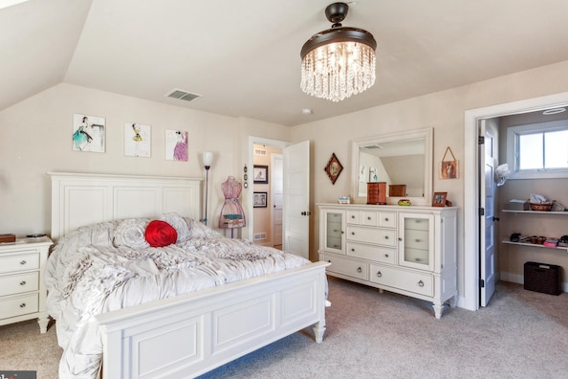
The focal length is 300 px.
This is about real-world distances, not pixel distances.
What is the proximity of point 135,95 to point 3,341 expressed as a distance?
8.74ft

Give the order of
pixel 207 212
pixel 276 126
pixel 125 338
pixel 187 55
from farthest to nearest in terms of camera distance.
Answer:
1. pixel 276 126
2. pixel 207 212
3. pixel 187 55
4. pixel 125 338

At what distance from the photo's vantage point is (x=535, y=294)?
373cm

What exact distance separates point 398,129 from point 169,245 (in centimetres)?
303

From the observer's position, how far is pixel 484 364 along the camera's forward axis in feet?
7.22

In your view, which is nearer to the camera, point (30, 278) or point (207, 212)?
point (30, 278)

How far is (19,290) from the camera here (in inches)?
95.7

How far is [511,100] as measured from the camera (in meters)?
2.97

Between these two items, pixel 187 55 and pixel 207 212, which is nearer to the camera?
pixel 187 55

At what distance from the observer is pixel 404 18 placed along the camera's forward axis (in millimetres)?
1982

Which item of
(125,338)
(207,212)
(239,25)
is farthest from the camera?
(207,212)

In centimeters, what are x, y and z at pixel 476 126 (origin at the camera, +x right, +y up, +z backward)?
(205, 67, -322)

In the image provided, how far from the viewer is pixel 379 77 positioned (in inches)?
119

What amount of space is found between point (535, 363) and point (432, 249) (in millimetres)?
1116

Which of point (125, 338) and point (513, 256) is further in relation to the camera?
point (513, 256)

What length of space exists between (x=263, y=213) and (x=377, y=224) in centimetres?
307

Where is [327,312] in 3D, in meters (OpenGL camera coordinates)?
(0.45, -1.27, -3.10)

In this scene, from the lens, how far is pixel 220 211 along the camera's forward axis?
4326mm

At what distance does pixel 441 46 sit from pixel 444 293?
2.32 m

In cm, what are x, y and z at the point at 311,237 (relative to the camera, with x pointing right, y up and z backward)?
(44, -79, -487)

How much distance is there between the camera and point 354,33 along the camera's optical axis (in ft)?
5.62

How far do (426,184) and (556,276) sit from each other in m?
1.98

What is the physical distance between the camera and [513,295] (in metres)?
3.69
